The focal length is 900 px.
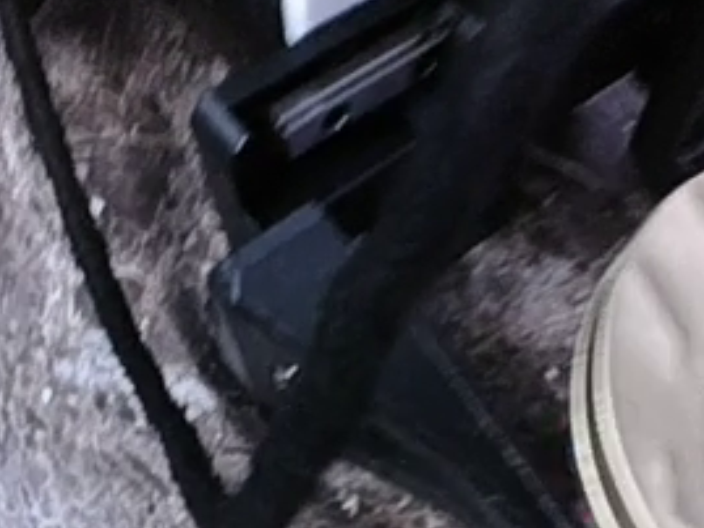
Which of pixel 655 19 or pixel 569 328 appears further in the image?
pixel 569 328

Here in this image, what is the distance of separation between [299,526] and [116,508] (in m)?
0.040

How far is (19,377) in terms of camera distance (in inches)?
7.81

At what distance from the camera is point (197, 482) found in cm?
17.8

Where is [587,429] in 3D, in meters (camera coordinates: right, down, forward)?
(0.033, 0.023, 0.120)

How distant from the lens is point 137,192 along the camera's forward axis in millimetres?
222

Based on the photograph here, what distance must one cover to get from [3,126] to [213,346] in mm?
96

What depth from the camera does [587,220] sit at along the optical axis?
0.681 feet

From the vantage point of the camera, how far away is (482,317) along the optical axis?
0.645 feet

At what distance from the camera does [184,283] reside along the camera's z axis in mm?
207

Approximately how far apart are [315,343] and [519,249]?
3.47 inches

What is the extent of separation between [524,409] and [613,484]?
0.074 m

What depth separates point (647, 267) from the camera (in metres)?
0.123

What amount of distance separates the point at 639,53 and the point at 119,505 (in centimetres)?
14.7

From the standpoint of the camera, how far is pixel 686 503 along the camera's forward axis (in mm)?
106

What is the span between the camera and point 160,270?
21.0 cm

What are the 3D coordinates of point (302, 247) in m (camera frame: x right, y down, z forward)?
(-0.007, -0.003, 0.133)

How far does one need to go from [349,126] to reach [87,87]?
0.371ft

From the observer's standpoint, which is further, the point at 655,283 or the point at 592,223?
the point at 592,223

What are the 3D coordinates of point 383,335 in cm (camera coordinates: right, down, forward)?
(0.5, 1.0, 12.9)

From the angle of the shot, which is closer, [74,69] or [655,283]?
[655,283]

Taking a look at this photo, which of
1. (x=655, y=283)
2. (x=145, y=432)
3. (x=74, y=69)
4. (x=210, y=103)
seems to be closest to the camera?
(x=655, y=283)

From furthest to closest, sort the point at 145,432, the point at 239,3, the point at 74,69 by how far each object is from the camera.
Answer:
the point at 74,69 → the point at 145,432 → the point at 239,3
